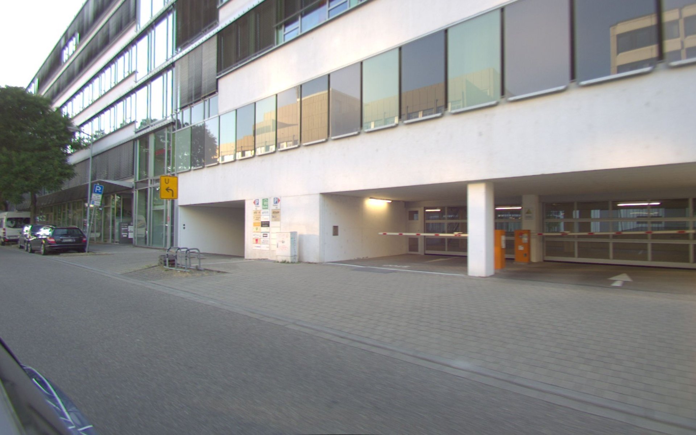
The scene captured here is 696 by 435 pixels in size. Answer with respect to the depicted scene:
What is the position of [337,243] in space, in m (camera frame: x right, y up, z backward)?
(-0.17, -0.95, -12.87)

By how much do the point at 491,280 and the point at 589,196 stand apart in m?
6.26

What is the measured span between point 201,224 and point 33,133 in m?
13.3

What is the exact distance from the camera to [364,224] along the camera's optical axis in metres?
14.1

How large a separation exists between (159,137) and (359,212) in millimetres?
15183

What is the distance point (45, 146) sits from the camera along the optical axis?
914 inches

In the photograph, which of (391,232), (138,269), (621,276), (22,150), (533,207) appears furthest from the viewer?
(22,150)

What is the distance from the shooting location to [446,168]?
9.22 m

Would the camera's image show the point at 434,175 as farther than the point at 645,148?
Yes

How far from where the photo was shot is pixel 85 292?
7.72 m

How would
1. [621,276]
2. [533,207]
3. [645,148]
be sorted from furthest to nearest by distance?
[533,207], [621,276], [645,148]

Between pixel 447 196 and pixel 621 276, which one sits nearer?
pixel 621 276

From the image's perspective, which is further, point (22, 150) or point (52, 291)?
point (22, 150)

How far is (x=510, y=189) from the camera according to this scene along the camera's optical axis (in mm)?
11393

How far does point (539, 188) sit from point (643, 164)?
438cm

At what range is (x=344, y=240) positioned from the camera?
13187mm

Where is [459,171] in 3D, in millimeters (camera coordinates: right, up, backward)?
(2911, 1092, -9005)

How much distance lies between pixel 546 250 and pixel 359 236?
6599 mm

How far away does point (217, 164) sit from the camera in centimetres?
1652

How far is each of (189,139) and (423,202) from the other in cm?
1211

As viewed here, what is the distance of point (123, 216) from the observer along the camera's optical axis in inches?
1026

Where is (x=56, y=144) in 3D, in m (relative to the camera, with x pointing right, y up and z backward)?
(-18.55, 4.49, -23.41)

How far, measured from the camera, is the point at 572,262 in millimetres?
12047
